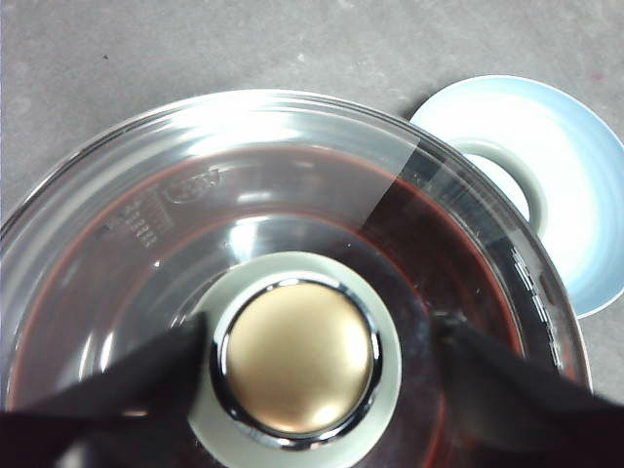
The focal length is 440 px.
Q: A time-of-flight sensor at the camera times light round trips. Which gives the longer round trip: the lid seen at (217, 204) or the round knob?
A: the lid
Q: Which of the round knob or the lid could a straight wire from the camera reach only using the longer length?
A: the lid
